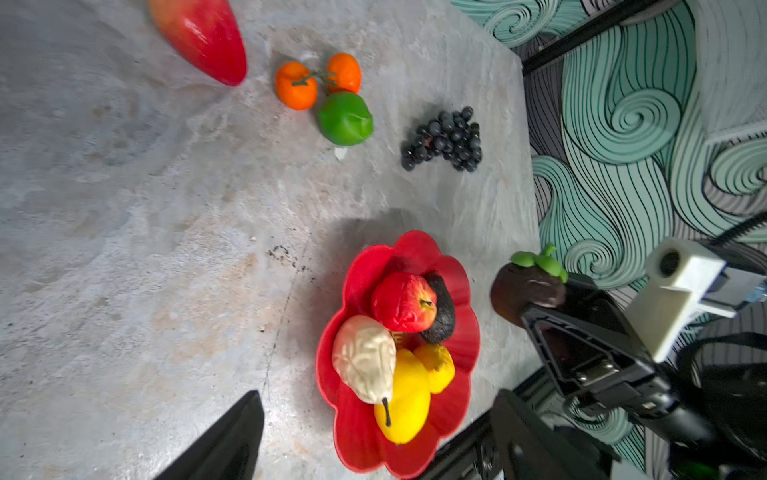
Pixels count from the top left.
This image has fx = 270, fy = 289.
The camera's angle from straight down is 39°.
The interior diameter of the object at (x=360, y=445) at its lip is 23 cm.
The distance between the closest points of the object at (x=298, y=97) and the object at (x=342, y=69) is 2 cm.
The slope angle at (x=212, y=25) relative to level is 28°.
